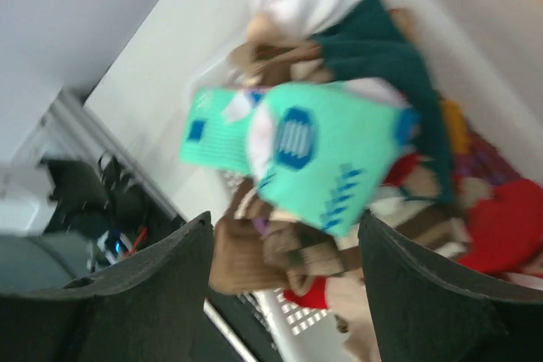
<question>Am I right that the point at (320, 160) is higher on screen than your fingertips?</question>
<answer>yes</answer>
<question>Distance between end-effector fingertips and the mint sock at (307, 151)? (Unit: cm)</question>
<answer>9.0</answer>
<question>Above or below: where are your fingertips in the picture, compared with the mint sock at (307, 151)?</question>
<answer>below</answer>
